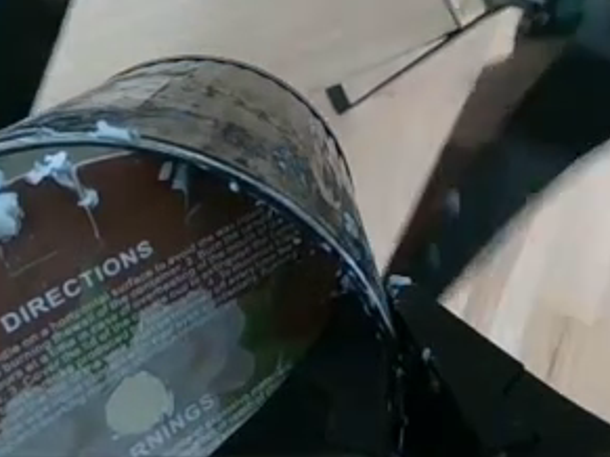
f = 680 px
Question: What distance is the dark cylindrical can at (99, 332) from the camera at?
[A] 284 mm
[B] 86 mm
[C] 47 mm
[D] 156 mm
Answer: [B] 86 mm

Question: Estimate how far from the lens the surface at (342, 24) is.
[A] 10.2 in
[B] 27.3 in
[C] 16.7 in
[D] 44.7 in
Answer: [A] 10.2 in

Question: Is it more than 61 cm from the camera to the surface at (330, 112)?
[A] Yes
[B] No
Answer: [B] No

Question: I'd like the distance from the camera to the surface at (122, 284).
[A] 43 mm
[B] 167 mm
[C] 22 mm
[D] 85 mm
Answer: [D] 85 mm

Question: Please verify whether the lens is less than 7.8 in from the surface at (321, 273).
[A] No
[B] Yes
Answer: [B] Yes

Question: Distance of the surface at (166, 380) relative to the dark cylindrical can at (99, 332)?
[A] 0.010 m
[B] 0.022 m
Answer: [A] 0.010 m

